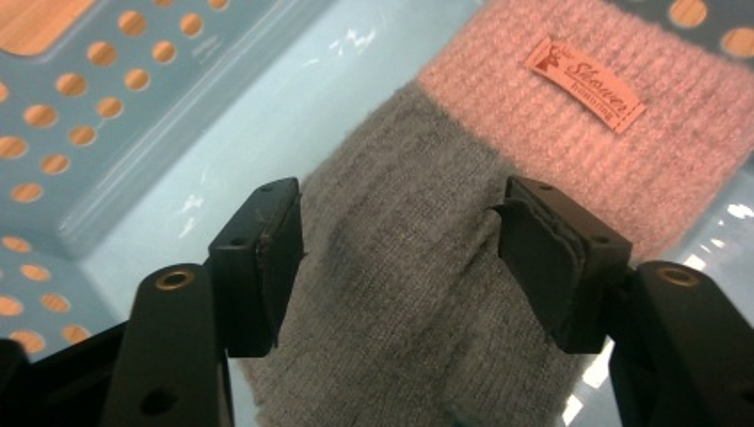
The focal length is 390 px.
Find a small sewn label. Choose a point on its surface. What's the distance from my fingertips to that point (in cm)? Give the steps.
Where the fingertips would meet: pixel (394, 197), depth ~ 10.8 cm
Small sewn label: pixel (584, 86), depth ~ 13.7 cm
Ahead = object depth - fingertip depth = 13.7 - 10.8 = 2.9 cm
Right of the fingertips ~ 6.9 cm
Down from the fingertips ~ -4.1 cm
Straight-line distance = sqrt(ahead**2 + right**2 + down**2) = sqrt(2.9**2 + 6.9**2 + (-4.1)**2) = 8.5 cm
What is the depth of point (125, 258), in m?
0.159
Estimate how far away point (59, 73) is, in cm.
13.1
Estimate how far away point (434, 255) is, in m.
0.114
